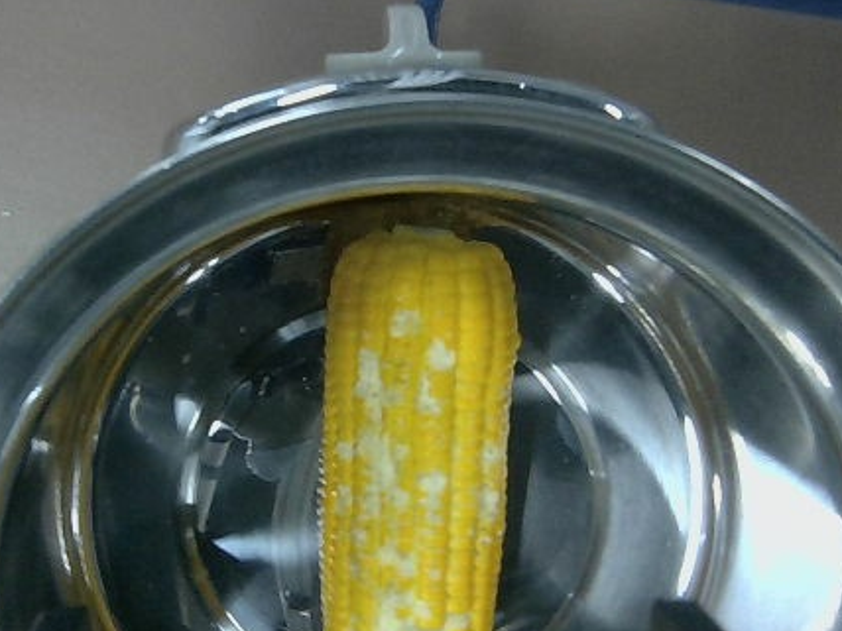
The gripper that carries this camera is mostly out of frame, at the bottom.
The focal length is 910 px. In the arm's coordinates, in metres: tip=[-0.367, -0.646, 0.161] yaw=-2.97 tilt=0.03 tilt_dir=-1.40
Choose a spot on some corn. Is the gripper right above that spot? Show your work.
Corn: pixel (420, 309)
Where the gripper would land: (342, 492)
Gap right in the image ≈ 0.020 m
Gap up in the image ≈ 0.048 m
Image right, in the arm's axes = (cos(yaw), sin(yaw)) = (cos(-2.97), sin(-2.97)) = (-0.985, -0.171)
Image up, in the arm's axes = (-sin(yaw), cos(yaw)) = (0.171, -0.985)
Move = gap right · image right + gap up · image up = 0.020 · (-0.985, -0.171) + 0.048 · (0.171, -0.985) = (-0.011, -0.051) m
Target = tip + move = (-0.367, -0.646) + (-0.011, -0.051) = (-0.378, -0.697) m
Distance to move = √((-0.011)² + (-0.051)²) = 0.052 m
Lined up (within 0.02 m)? 0.052 ≥ 0.02, so no
